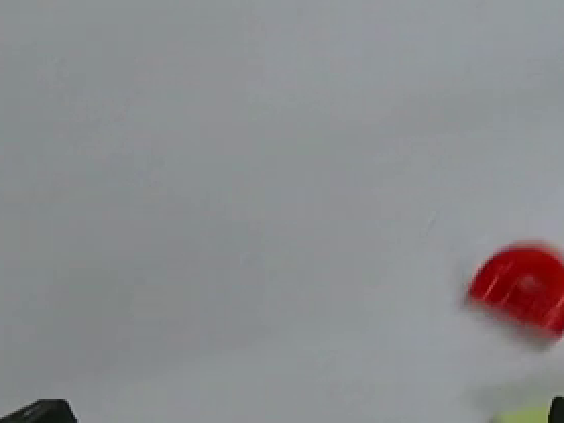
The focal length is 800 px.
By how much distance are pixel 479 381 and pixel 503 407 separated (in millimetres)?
17

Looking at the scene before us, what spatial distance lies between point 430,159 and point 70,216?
19.4 cm

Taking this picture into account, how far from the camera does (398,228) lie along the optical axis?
40.9 centimetres

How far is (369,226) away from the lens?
1.349 feet

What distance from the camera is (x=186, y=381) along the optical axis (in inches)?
15.77

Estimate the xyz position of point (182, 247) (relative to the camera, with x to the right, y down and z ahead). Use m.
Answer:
(-0.052, 0.019, 0.424)

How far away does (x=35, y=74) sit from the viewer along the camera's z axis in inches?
18.56

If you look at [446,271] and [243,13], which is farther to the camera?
[243,13]

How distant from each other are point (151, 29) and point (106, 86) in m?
0.041

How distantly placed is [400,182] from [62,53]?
20.6 centimetres

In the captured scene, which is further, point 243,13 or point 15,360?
point 243,13

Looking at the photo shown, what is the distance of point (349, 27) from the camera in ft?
1.475

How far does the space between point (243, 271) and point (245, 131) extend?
0.077 metres

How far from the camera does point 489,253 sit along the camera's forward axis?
39.7cm

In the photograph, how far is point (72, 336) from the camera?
0.418 meters

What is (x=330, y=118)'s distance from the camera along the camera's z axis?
17.08 inches

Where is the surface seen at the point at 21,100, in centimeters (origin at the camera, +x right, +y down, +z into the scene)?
(-14.5, -6.0, 46.7)

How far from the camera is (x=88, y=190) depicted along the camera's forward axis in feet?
1.453

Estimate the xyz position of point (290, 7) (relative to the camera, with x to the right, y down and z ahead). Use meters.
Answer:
(0.005, -0.111, 0.460)

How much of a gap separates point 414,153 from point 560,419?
29.3 centimetres
